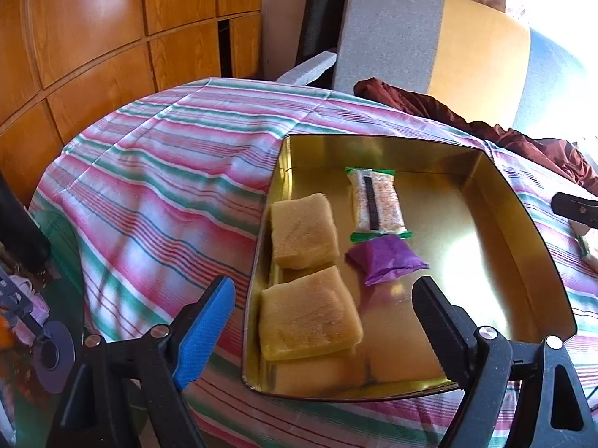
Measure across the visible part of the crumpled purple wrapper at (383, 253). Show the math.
Actual span ≈ 4.0 cm
Opposite edges: (377, 236), (394, 280)
Span in the image = √((394 - 377)² + (280 - 236)²) = 47 px
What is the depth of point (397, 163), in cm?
33.2
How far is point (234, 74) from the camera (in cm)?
102.0
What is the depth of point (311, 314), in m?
0.16
